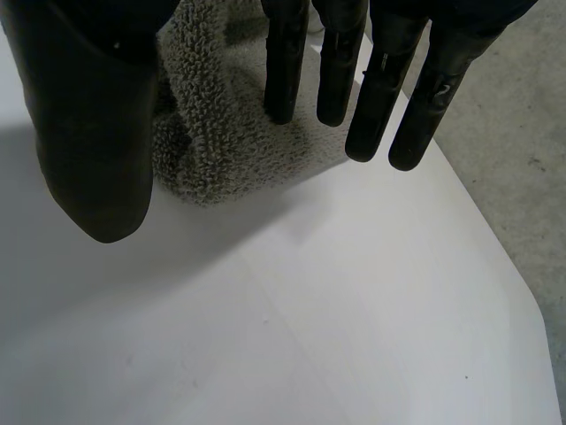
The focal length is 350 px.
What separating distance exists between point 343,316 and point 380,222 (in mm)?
114

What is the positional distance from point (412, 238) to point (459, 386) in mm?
124

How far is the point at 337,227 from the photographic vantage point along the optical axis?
0.796 ft

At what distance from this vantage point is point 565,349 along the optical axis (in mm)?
612

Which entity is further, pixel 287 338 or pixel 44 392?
pixel 287 338

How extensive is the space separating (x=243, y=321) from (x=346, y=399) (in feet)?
0.23

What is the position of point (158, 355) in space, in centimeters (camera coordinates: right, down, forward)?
(-4.2, 5.1, 12.1)

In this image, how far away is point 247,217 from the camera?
18.6 centimetres

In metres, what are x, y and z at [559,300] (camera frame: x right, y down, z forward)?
(0.480, 0.156, 0.593)

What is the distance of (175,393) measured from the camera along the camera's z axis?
119 millimetres

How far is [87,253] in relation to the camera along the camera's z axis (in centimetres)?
12.2

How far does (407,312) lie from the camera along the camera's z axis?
25.5 cm

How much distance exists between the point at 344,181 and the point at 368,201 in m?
0.03

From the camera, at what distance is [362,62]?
52.1 cm

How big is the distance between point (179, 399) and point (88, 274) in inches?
2.10

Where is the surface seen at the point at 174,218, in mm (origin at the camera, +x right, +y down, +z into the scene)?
(-46, 4, 154)

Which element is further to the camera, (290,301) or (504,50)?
(504,50)

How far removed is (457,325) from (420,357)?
0.09 metres

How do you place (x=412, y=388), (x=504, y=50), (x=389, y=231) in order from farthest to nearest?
(x=504, y=50) > (x=389, y=231) > (x=412, y=388)

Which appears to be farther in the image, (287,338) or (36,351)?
(287,338)

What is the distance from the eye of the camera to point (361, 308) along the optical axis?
8.56 inches

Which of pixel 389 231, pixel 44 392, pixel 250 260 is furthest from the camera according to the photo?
pixel 389 231

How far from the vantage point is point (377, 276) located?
24.8 cm
